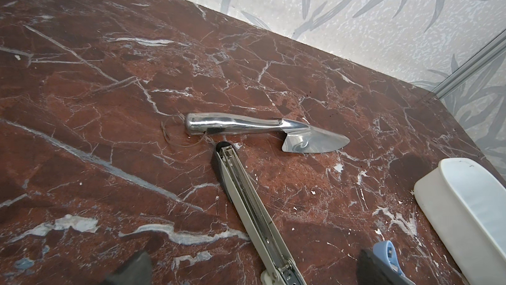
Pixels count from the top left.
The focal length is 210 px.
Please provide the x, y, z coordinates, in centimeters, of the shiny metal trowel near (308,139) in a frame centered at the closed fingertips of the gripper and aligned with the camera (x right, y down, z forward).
[8.9, -5.6, 23.6]
